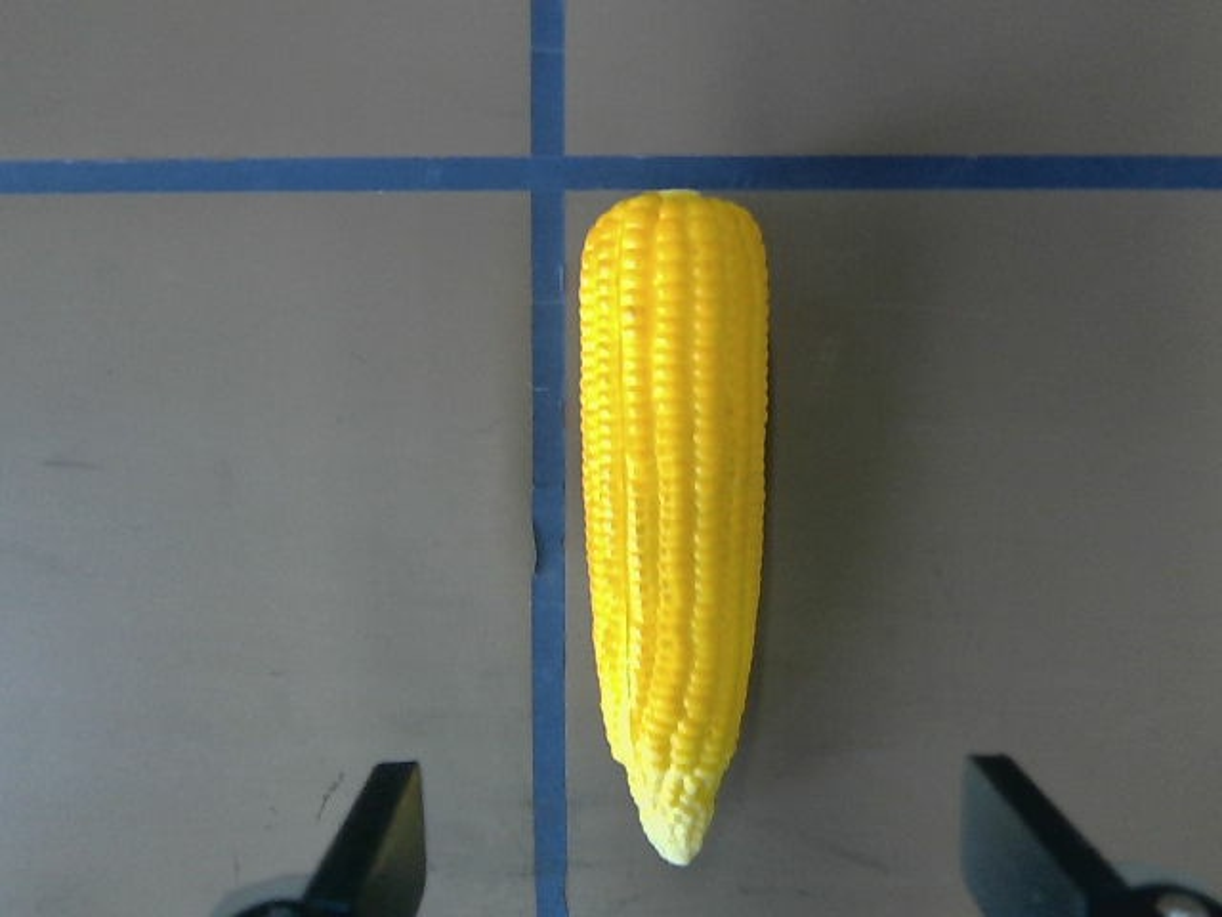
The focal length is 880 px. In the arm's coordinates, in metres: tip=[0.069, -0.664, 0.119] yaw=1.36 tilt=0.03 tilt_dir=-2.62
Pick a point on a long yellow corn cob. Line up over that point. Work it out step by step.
Long yellow corn cob: pixel (673, 258)
Spot straight below the gripper: (669, 658)
Offset right in the image ≈ 0.001 m
Offset up in the image ≈ 0.102 m
Image right, in the arm's axes = (cos(yaw), sin(yaw)) = (cos(1.36), sin(1.36)) = (0.209, 0.978)
Image up, in the arm's axes = (-sin(yaw), cos(yaw)) = (-0.978, 0.209)
Move = offset right × image right + offset up × image up = 0.001 × (0.209, 0.978) + 0.102 × (-0.978, 0.209) = (-0.100, 0.022) m
Target = tip + move = (0.069, -0.664) + (-0.100, 0.022) = (-0.031, -0.642) m
Length of the move = √((-0.100)² + 0.022²) = 0.102 m
Lined up to begin with (within 0.02 m)? 0.102 ≥ 0.02, so no
